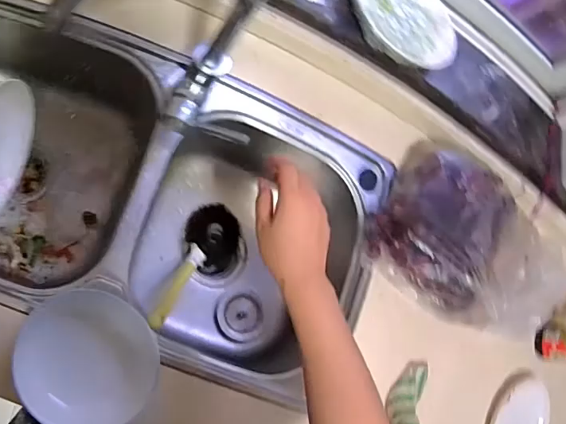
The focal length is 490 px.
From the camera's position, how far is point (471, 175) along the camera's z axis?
72.8 cm

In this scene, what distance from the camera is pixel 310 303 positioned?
45.9 cm

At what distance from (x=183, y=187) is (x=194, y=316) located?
20.9 cm

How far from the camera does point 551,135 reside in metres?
0.820

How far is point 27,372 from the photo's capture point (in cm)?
44.5

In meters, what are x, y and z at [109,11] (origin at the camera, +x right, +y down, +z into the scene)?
(-0.217, -0.284, 0.608)

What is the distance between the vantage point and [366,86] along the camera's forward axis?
28.37 inches

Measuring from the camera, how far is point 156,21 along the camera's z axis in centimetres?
63.3

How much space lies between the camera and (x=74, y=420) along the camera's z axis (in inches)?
17.58

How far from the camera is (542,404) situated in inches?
33.17

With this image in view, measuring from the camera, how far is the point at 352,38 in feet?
2.094

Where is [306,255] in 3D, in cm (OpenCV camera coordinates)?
(2.3, 4.2, 48.1)

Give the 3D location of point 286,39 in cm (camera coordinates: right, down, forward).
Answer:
(1.7, -24.9, 68.8)
